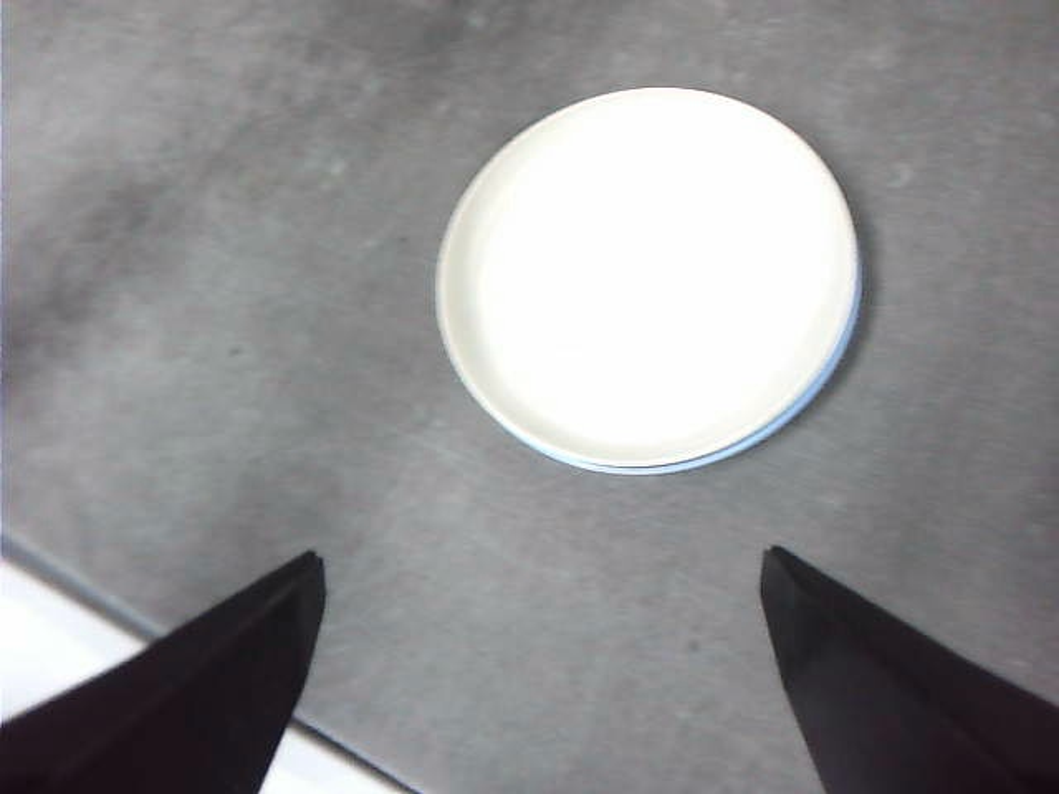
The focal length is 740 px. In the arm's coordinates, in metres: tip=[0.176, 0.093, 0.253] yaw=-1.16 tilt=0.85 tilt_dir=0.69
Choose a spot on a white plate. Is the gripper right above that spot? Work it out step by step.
White plate: pixel (644, 275)
Going straight down, the gripper lands at: (700, 681)
Gap right in the picture: about -0.012 m
Gap up in the picture: about 0.201 m
Picture right, in the arm's axes = (cos(yaw), sin(yaw)) = (cos(-1.16), sin(-1.16)) = (0.399, -0.917)
Picture up, in the arm's axes = (-sin(yaw), cos(yaw)) = (0.917, 0.399)
Move = gap right * picture right + gap up * picture up = -0.012 * (0.399, -0.917) + 0.201 * (0.917, 0.399) = (0.180, 0.091) m
Target = tip + move = (0.176, 0.093) + (0.180, 0.091) = (0.356, 0.184) m
Distance to move = sqrt(0.180^2 + 0.091^2) = 0.202 m
Lined up (within 0.02 m)? 0.202 >= 0.02, so no
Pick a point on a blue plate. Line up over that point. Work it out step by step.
Blue plate: pixel (826, 373)
Going straight down, the gripper lands at: (700, 681)
Gap right in the picture: about 0.069 m
Gap up in the picture: about 0.129 m
Picture right, in the arm's axes = (cos(yaw), sin(yaw)) = (cos(-1.16), sin(-1.16)) = (0.399, -0.917)
Picture up, in the arm's axes = (-sin(yaw), cos(yaw)) = (0.917, 0.399)
Move = gap right * picture right + gap up * picture up = 0.069 * (0.399, -0.917) + 0.129 * (0.917, 0.399) = (0.146, -0.012) m
Target = tip + move = (0.176, 0.093) + (0.146, -0.012) = (0.322, 0.081) m
Distance to move = sqrt(0.146^2 + (-0.012)^2) = 0.146 m
Already lined up (within 0.02 m)? 0.146 >= 0.02, so no
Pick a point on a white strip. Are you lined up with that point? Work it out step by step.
White strip: pixel (65, 664)
Going straight down, the gripper lands at: (700, 681)
Gap right in the picture: about -0.334 m
Gap up in the picture: about 0.012 m
Picture right, in the arm's axes = (cos(yaw), sin(yaw)) = (cos(-1.16), sin(-1.16)) = (0.399, -0.917)
Picture up, in the arm's axes = (-sin(yaw), cos(yaw)) = (0.917, 0.399)
Move = gap right * picture right + gap up * picture up = -0.334 * (0.399, -0.917) + 0.012 * (0.917, 0.399) = (-0.122, 0.311) m
Target = tip + move = (0.176, 0.093) + (-0.122, 0.311) = (0.054, 0.404) m
Distance to move = sqrt((-0.122)^2 + 0.311^2) = 0.334 m
Lined up (within 0.02 m)? 0.334 >= 0.02, so no
